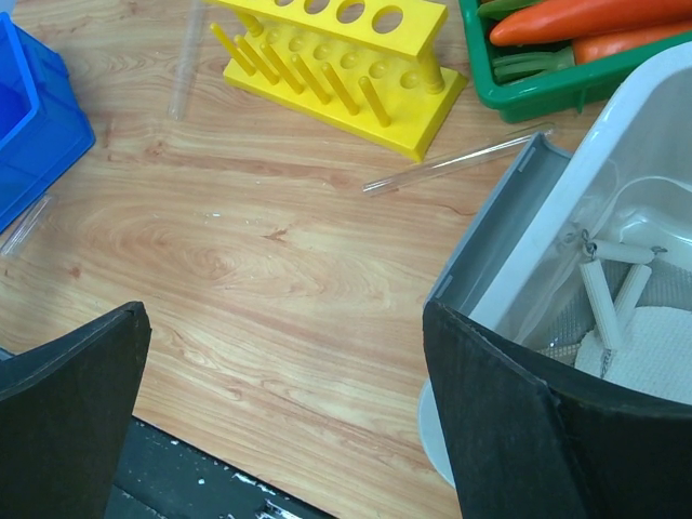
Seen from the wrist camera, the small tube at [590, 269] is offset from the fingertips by eighteen centimetres to the right.
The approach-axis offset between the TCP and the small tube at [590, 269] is eight centimetres.
